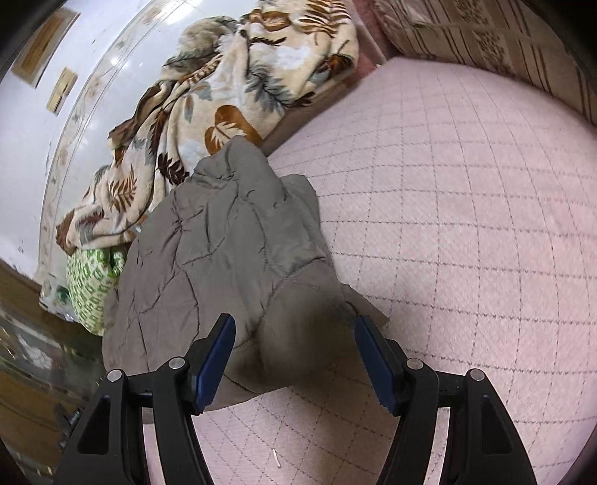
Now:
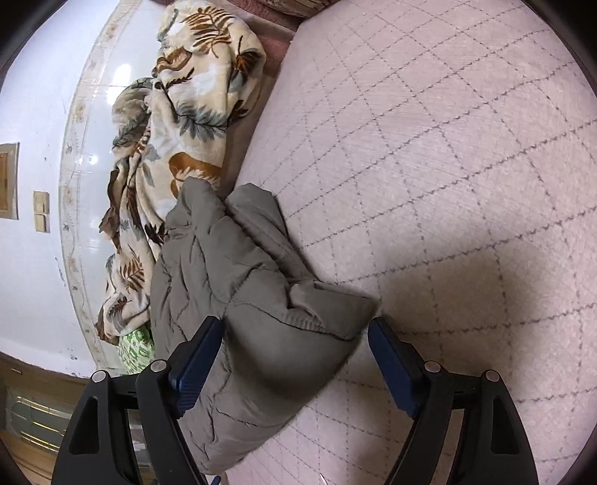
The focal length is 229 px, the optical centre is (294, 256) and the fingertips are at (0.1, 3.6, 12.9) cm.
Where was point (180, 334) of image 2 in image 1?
[186, 283]
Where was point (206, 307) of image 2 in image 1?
[246, 270]
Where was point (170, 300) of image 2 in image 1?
[179, 242]
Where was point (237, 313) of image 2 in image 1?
[294, 288]
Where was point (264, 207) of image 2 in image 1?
[311, 204]
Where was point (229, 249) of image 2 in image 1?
[297, 231]
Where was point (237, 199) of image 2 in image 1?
[289, 185]
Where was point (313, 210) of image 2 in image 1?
[353, 228]
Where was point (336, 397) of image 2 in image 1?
[319, 383]
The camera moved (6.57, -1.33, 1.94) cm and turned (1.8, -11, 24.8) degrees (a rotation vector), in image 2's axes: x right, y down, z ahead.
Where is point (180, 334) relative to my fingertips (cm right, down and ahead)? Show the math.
Match in image 1: (186, 283)
Lens distortion: too large to triangulate
Depth ~ 19.1 cm
Right of the camera ~ -10.9 cm
Down from the camera ~ 7.5 cm
Offset = (right, down, depth) - fingertips = (-10.9, 7.5, 19.1) - (0.1, 3.6, 12.9) = (-11.0, 3.9, 6.2) cm
Between the fingers? no
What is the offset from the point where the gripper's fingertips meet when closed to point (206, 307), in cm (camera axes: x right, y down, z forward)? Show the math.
Match in image 1: (246, 270)
Lens distortion: small
Corrected for the turn = (246, 270) rotated by (-1.8, 11, -24.8) degrees = (301, 286)
Disparity in x = 301 - 206 = 95 px
Pixels from centre = 301 - 294 = 7 px
Depth = (focal length * move right - pixels from centre * move ahead) / disparity = (229 * 6.57 - 7 * 1.94) / 95 = (1504.53 - 13.58) / 95 = 1490.95 / 95 = 15.7 cm
Right of the camera ~ -6.5 cm
Down from the camera ~ 3.7 cm
Offset = (right, down, depth) - fingertips = (-6.5, 3.7, 15.7) - (0.1, 3.6, 12.9) = (-6.6, 0.1, 2.8) cm
Between the fingers? no
